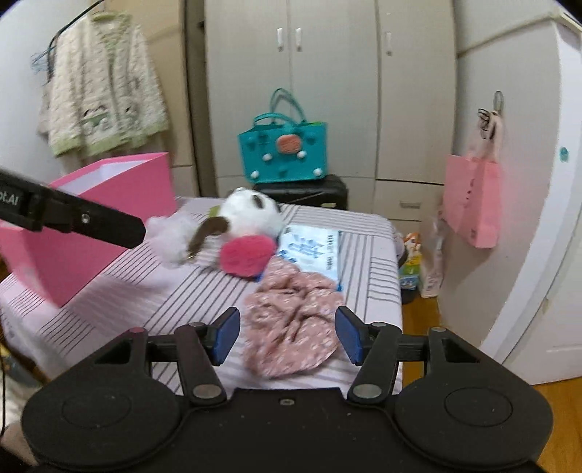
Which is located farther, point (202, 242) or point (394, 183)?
point (394, 183)

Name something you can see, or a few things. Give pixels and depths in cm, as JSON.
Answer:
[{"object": "printed packet", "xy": [312, 250], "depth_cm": 30.1}, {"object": "pink floral scrunchie", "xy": [294, 316], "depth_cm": 20.1}]

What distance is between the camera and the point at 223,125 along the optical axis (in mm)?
1004

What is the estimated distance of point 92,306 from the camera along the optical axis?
0.238 meters

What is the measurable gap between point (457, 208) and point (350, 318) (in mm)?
880

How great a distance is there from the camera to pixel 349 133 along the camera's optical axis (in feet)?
3.216

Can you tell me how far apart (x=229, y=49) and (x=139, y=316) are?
105.4cm

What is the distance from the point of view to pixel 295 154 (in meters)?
0.884

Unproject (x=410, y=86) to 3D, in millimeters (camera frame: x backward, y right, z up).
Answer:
(-839, 486, 651)

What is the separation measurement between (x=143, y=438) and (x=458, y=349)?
0.314ft

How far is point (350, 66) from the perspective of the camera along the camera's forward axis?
0.832 meters

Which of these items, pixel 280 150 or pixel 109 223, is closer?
pixel 109 223

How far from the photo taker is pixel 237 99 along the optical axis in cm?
94.4

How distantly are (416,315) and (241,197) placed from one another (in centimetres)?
104.9

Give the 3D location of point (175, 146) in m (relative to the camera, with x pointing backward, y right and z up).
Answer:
(-1.182, -0.545, 0.519)

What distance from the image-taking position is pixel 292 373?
0.602 feet

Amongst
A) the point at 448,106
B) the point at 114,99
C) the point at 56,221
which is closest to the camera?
the point at 56,221

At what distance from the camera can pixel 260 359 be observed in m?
0.174
